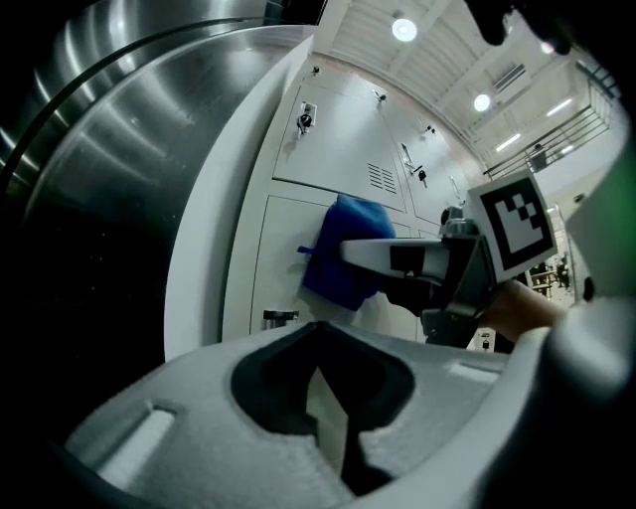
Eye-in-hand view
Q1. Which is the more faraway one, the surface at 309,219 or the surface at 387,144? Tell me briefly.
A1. The surface at 387,144 sits farther back.

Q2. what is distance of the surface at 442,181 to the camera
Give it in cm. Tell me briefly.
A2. The depth is 39.2 cm.

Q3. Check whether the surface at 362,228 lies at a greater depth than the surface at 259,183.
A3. no

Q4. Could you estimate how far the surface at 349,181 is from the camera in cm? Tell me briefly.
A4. I'd say 24.6 cm.

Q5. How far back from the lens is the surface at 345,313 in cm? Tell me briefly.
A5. Its depth is about 18.9 cm.

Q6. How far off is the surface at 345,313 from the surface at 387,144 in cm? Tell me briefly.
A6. The distance is about 42.3 cm.

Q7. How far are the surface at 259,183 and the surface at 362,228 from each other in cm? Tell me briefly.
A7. approx 15.5 cm

